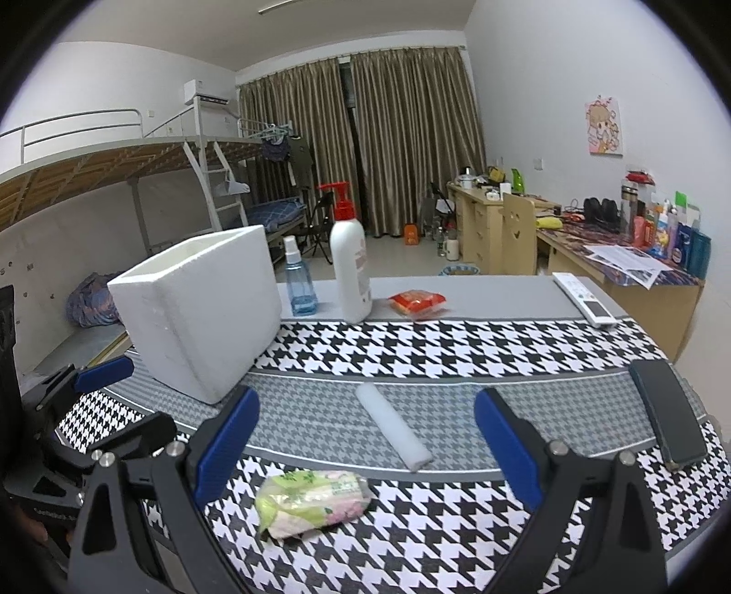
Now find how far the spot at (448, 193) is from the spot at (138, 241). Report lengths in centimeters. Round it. Best guess: 362 centimeters.
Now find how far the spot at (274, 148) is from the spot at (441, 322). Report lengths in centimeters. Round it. Best guess: 296 centimeters.
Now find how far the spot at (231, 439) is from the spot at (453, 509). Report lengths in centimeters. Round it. Best guess: 17 centimeters.
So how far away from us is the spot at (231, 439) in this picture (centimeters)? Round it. 8 centimeters from the camera.
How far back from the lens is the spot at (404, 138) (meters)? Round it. I'd say 3.12 meters.
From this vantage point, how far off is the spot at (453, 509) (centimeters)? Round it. That's 16 centimeters.
